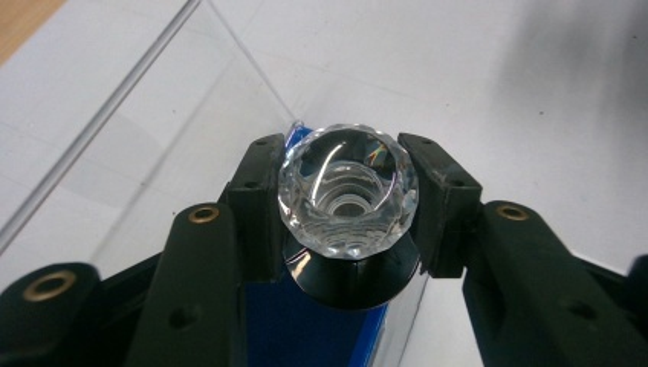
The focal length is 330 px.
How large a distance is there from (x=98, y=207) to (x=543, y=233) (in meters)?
0.22

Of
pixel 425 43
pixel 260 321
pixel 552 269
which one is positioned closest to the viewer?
pixel 552 269

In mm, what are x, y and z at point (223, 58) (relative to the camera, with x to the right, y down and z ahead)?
(-73, -90, 238)

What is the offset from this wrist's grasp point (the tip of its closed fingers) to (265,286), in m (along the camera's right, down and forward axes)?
(-0.034, 0.055, 0.055)

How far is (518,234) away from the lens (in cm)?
7.0

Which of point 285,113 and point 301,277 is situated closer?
point 301,277

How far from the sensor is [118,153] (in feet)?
0.70

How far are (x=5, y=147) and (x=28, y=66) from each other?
6.8 centimetres

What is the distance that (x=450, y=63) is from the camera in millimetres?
228

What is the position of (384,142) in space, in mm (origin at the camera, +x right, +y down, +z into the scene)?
(18, -12, 99)

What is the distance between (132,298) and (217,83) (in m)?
0.19

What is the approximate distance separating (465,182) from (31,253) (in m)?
0.23

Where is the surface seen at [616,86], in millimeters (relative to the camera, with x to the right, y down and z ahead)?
(190, -64, 215)

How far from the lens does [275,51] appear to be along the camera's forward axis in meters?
0.24

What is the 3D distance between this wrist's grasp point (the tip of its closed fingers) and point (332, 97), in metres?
0.13

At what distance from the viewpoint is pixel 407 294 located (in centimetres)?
17.2

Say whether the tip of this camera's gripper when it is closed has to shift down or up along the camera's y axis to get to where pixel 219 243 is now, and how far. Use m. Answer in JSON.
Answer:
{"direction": "down", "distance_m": 0.017}

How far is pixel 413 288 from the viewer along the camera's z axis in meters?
0.17

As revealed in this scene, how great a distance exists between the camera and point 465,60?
228 mm

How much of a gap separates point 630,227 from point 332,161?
18.5 centimetres

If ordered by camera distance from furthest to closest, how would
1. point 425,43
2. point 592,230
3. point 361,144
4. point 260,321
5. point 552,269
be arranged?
point 425,43, point 592,230, point 260,321, point 361,144, point 552,269

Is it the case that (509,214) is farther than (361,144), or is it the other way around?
(361,144)

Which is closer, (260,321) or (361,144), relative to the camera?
(361,144)

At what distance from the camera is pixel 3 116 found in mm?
227

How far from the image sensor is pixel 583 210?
7.30 inches

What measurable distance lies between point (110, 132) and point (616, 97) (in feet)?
1.08

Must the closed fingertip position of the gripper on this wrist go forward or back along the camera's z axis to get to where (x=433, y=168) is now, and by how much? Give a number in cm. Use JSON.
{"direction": "back", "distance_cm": 2.0}
